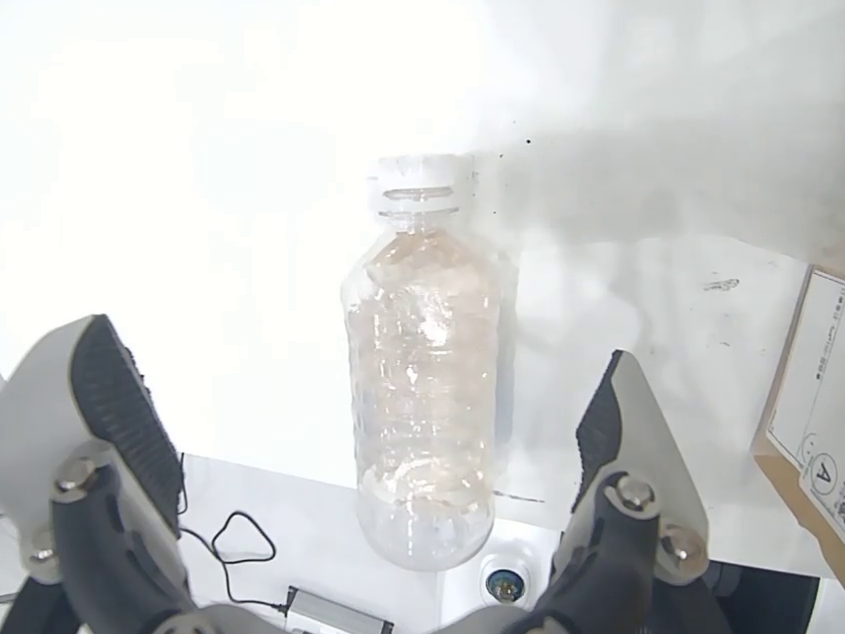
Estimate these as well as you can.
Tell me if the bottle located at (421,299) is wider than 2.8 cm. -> yes
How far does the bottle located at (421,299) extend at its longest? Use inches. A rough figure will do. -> Somewhere around 7 in.
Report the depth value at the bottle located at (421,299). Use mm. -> That's 191 mm.
